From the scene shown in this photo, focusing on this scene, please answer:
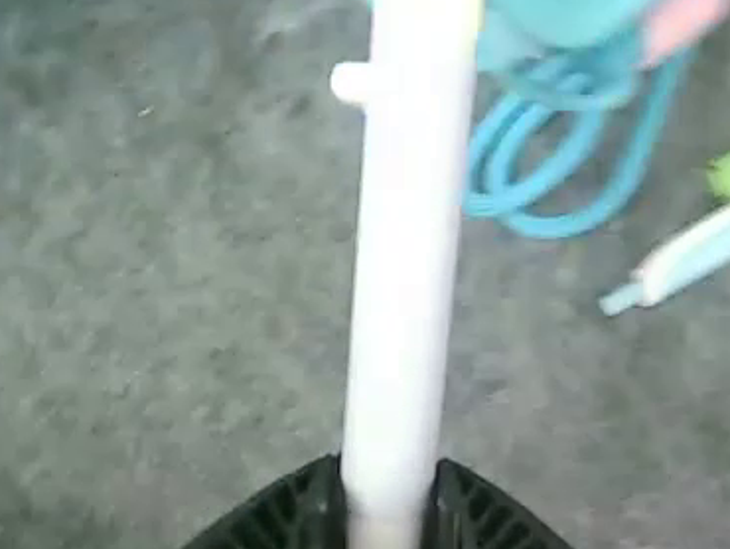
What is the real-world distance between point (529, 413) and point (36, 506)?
13.5cm

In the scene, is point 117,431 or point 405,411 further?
point 117,431

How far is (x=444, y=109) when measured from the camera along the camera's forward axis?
0.358 ft

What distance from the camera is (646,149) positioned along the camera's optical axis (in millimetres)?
233

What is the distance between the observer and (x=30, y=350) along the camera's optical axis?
23.9 cm

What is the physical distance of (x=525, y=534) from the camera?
11.2cm

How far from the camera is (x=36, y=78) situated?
0.233 meters

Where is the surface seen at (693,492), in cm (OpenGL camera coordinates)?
(9.4, -6.3, -24.5)

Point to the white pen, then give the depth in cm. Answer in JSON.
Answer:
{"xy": [413, 168], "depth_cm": 11.1}

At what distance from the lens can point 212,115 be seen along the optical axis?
0.769 feet

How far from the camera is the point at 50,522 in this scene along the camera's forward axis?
244mm

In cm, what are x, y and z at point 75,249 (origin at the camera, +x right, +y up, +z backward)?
(-7.3, 0.6, -23.7)

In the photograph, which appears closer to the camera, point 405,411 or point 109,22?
point 405,411

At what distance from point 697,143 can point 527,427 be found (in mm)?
90

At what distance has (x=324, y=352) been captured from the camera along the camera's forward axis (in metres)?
0.240

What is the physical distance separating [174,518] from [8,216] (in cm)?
8.9
